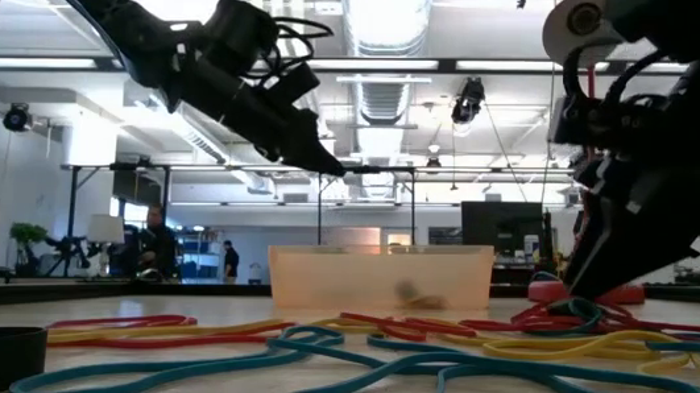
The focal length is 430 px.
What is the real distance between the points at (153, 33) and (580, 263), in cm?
45.7
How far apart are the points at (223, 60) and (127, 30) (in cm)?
9.8
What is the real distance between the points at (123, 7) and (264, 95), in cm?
15.9
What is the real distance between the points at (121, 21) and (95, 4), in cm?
3.5
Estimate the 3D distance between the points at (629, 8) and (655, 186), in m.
0.100
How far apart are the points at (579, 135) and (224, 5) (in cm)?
42.3
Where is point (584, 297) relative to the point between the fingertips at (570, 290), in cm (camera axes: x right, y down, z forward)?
0.2, 0.2, -1.9
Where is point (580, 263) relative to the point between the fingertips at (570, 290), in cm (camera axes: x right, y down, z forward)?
1.2, -2.0, 0.8
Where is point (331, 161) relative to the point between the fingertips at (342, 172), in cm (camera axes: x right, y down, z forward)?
-1.2, -1.0, -2.2
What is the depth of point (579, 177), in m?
0.356
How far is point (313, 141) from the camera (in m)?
0.515
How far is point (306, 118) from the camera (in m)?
0.441
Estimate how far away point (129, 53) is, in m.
0.435
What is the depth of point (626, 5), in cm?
23.4
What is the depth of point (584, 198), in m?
0.330
